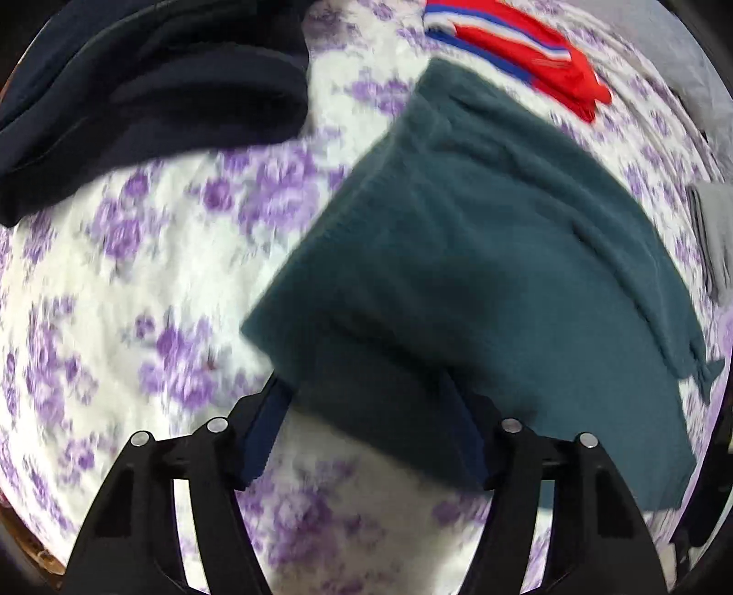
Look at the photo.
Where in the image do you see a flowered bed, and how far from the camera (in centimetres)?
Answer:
column 138, row 275, 10.3cm
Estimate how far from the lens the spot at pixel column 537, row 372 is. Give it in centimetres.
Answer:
around 11.7cm
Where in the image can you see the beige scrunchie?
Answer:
beige scrunchie not found
